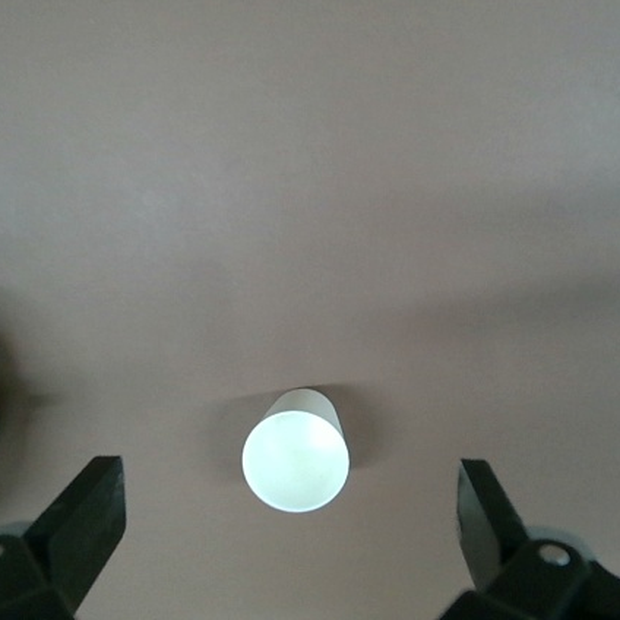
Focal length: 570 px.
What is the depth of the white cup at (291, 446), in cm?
40.4
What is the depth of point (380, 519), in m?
0.499
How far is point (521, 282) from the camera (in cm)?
47.0
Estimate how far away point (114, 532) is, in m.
0.147
